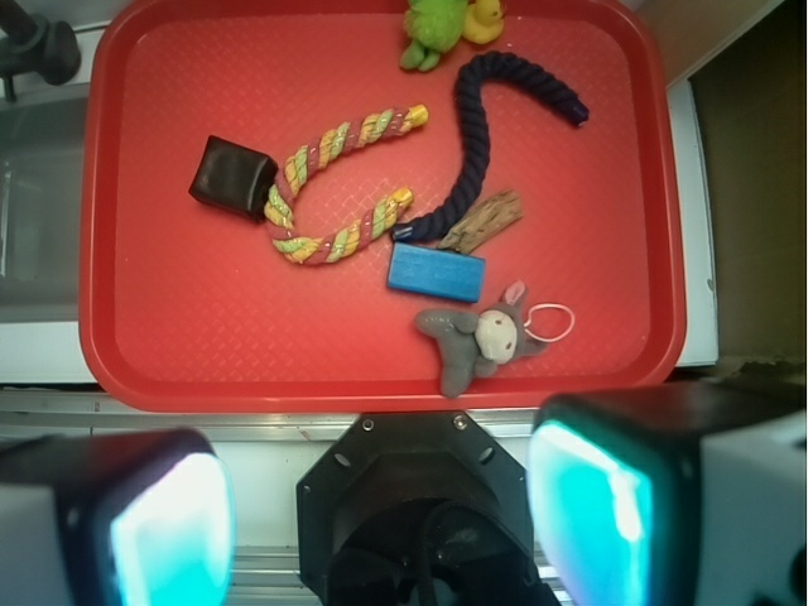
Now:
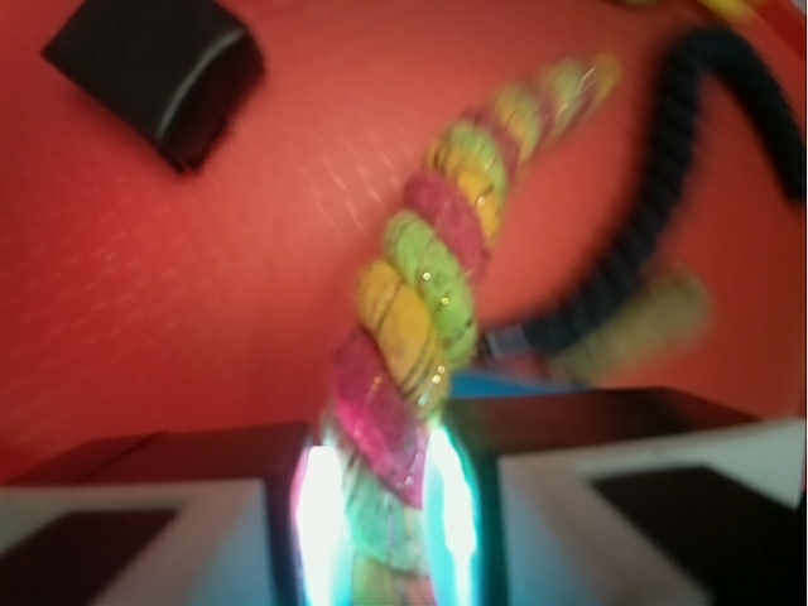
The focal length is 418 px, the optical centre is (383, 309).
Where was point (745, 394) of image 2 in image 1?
[587, 241]
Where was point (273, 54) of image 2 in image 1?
[280, 160]
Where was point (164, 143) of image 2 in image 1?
[251, 211]
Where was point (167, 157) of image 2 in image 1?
[252, 217]
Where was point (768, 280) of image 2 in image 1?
[575, 175]
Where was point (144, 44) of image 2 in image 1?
[231, 175]
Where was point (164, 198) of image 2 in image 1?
[252, 238]
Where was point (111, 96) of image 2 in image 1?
[224, 199]
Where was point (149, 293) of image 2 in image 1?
[258, 282]
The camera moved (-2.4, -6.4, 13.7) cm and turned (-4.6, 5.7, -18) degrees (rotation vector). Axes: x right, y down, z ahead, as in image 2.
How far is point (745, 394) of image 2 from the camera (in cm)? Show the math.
In image 1: (587, 241)
Lens distortion: too large to triangulate
Depth by eye ~ 15.8 cm
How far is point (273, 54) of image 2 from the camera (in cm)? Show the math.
In image 1: (280, 160)
Lens distortion: too large to triangulate
Depth by eye ~ 12.4 cm
